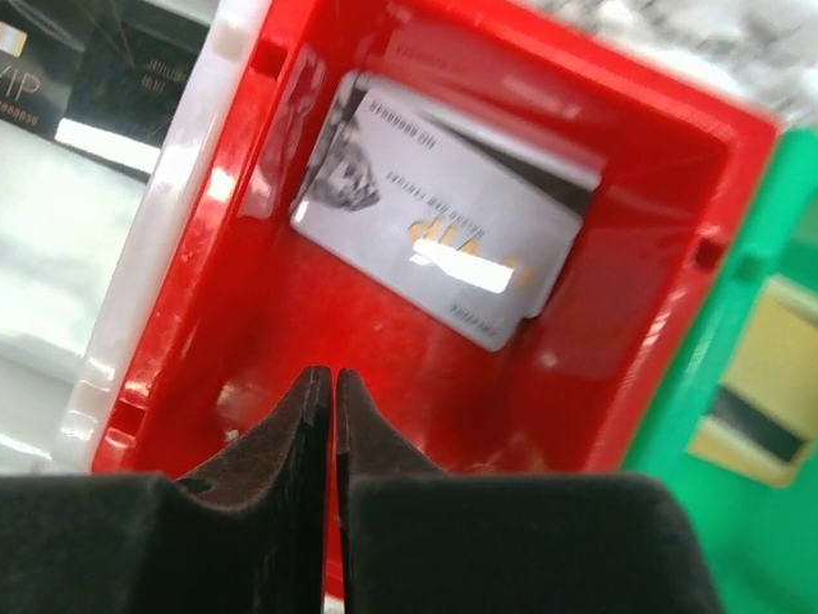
[request] What's the minimum gripper opening that fits around the silver-grey credit card?
(a) 18.2cm (b) 10.4cm (c) 5.9cm
[reply] c
[request] The red bin is how far from the camera?
(a) 42.8cm (b) 14.1cm (c) 20.4cm (d) 29.6cm
[reply] c
[request] Need the silver-grey credit card's length.
(a) 15.4cm (b) 9.4cm
[reply] b
